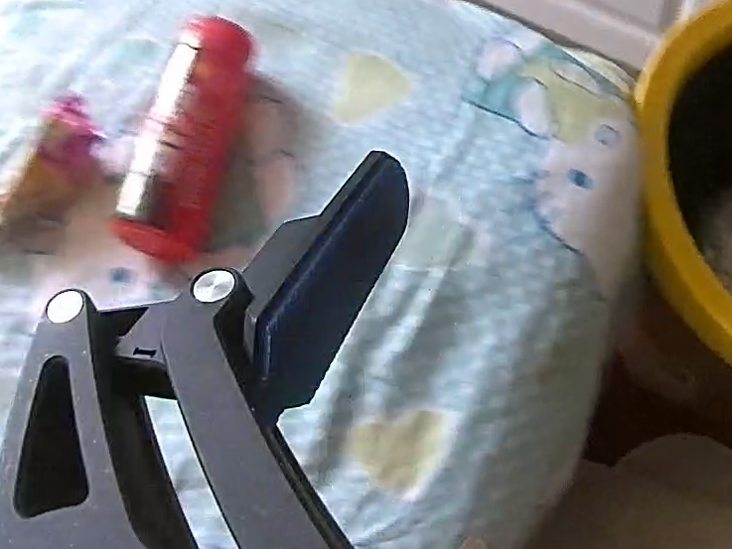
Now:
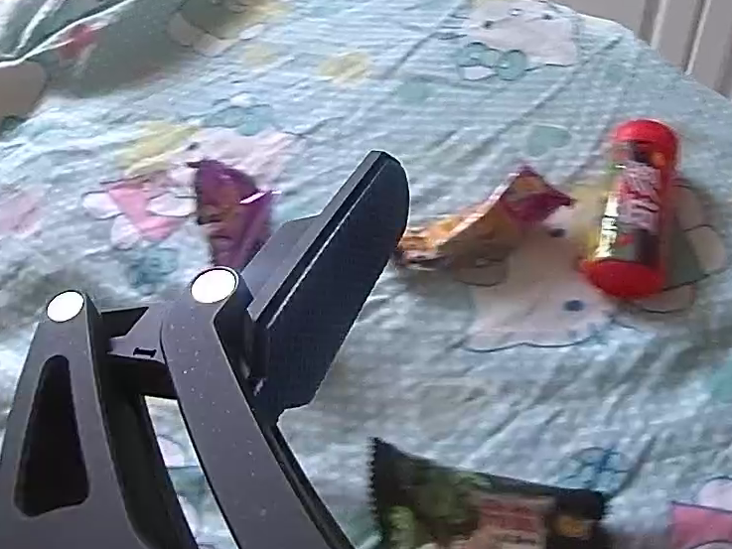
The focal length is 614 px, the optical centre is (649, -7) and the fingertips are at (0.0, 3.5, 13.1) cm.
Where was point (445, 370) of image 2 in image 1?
[10, 359]
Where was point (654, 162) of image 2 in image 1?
[195, 76]
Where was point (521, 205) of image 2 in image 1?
[62, 151]
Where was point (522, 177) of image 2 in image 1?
[61, 116]
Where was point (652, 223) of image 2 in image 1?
[172, 165]
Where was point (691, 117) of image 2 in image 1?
[299, 0]
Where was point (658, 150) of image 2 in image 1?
[207, 58]
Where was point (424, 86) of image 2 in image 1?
[37, 15]
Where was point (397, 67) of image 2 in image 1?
out of view
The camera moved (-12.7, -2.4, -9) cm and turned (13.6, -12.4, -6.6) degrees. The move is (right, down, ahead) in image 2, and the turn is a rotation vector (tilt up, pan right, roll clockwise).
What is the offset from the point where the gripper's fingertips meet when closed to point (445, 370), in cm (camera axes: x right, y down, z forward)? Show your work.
In image 1: (10, 359)
Lens distortion: too large to triangulate
Estimated depth ≈ 19.0 cm
Right of the camera ≈ -7.7 cm
Down from the camera ≈ 14.2 cm
Offset = (right, down, depth) - fingertips = (-7.7, 14.2, 19.0) - (0.0, 3.5, 13.1) = (-7.7, 10.7, 5.9) cm
Is that point where the fingertips would close? no
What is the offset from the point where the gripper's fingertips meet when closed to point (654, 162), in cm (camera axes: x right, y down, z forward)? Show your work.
In image 1: (195, 76)
Lens distortion: too large to triangulate
Estimated depth ≈ 28.3 cm
Right of the camera ≈ 0.2 cm
Down from the camera ≈ 8.0 cm
Offset = (right, down, depth) - fingertips = (0.2, 8.0, 28.3) - (0.0, 3.5, 13.1) = (0.2, 4.5, 15.2) cm
Is that point where the fingertips would close? no
